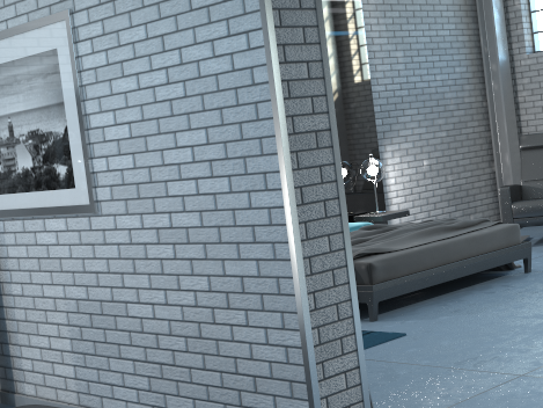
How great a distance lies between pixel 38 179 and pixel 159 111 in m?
1.19

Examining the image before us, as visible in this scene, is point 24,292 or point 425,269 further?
point 425,269

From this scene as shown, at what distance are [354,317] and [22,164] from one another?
2.31m

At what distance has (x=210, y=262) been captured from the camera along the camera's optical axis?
4.59 metres

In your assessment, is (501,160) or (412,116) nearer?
(412,116)

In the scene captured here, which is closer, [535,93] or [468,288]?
[468,288]

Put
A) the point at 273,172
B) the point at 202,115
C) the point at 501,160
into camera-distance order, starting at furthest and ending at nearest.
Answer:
1. the point at 501,160
2. the point at 202,115
3. the point at 273,172

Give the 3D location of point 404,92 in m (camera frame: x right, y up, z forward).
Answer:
(1.46, 1.22, 11.14)

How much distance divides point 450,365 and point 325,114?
2030mm

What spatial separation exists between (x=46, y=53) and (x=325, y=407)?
7.89 feet

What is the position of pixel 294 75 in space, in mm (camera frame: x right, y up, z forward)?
(95, 518, 4162)

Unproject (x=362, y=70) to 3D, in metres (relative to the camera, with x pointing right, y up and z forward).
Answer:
(0.94, 1.38, 10.53)

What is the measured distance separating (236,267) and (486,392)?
1482 mm

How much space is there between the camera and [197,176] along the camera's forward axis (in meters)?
4.57

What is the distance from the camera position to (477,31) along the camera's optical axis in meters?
12.0

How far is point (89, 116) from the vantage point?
5.19 meters

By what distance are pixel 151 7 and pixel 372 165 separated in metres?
5.70

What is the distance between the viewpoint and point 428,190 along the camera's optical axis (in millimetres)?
11341

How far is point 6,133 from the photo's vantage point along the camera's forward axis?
5843 mm

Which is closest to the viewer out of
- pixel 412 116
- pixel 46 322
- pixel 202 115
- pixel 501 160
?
pixel 202 115

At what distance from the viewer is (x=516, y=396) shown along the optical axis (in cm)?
485

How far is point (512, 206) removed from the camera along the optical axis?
996 cm

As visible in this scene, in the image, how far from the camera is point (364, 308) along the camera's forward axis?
25.6ft
